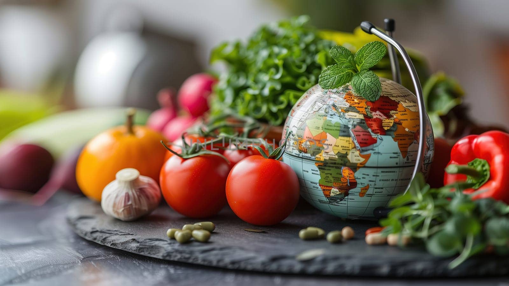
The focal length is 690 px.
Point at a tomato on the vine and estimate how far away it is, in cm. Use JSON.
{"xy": [262, 188], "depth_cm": 60.7}
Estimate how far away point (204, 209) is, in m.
0.654
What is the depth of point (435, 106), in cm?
84.3
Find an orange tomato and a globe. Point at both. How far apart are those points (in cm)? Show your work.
Orange tomato: pixel (118, 157), depth ~ 70.5 cm
Globe: pixel (355, 147), depth ~ 59.2 cm
Difference across the image ~ 22.6 cm
Depth difference = 70.5 - 59.2 = 11.3 cm
Distance = sqrt(difference across the image**2 + depth difference**2) = sqrt(22.6**2 + 11.3**2) = 25.3 cm
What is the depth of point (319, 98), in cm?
62.4
